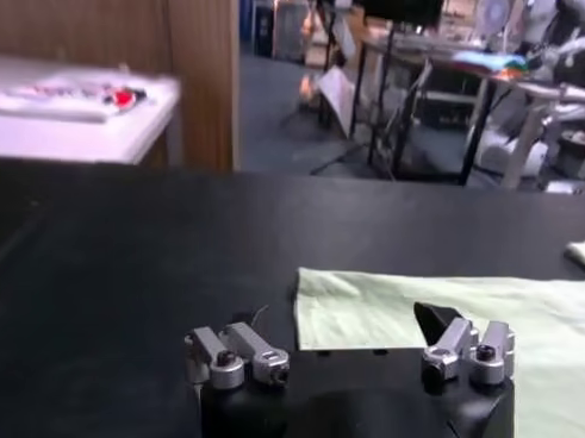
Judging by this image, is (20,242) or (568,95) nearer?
(20,242)

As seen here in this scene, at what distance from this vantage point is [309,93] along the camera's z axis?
3.698 meters

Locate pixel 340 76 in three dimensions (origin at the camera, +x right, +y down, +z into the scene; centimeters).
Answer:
(40.4, -119.2, 325.8)

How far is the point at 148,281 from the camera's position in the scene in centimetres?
34.7

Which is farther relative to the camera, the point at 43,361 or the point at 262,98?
the point at 262,98

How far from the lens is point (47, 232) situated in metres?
0.395

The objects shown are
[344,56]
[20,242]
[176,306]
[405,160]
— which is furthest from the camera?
[344,56]

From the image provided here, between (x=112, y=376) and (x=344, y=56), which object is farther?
(x=344, y=56)

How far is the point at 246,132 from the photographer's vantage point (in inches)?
121.16

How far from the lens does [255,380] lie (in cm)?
15.7

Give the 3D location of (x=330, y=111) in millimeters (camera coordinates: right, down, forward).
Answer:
(342, -952, 3451)

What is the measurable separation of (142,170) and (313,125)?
298.1cm

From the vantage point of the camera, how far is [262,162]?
2.606m

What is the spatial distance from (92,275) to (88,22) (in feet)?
3.502

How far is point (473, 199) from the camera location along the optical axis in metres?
0.538

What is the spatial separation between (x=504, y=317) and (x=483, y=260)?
0.297 ft

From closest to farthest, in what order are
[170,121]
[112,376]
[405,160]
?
[112,376], [170,121], [405,160]

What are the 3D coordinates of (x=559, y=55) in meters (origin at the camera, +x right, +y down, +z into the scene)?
(1.593, -0.979, 2.186)

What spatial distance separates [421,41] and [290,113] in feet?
4.380

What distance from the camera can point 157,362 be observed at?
276 mm

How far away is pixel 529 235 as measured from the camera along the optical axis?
466mm

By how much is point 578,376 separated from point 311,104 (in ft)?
11.710

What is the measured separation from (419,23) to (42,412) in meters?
2.138
